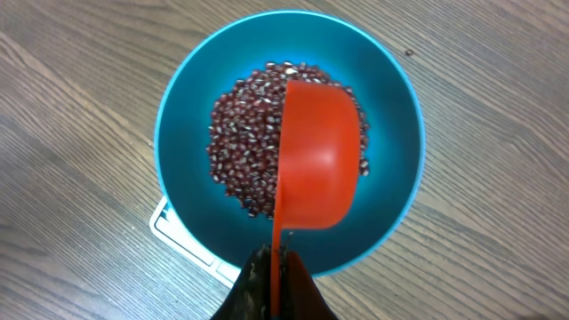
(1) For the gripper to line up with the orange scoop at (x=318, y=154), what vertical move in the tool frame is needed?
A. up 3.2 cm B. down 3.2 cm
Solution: A. up 3.2 cm
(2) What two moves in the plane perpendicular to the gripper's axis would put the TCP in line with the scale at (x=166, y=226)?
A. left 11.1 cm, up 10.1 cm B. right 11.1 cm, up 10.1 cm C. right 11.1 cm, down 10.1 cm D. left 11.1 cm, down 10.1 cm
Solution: D. left 11.1 cm, down 10.1 cm
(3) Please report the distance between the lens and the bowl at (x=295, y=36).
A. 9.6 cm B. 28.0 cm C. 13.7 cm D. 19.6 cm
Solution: D. 19.6 cm
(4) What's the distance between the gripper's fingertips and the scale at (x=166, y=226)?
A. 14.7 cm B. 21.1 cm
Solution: B. 21.1 cm
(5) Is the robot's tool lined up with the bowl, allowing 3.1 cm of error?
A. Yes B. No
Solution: B. No
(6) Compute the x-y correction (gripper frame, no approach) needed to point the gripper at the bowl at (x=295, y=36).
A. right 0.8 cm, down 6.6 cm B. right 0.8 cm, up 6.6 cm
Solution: B. right 0.8 cm, up 6.6 cm
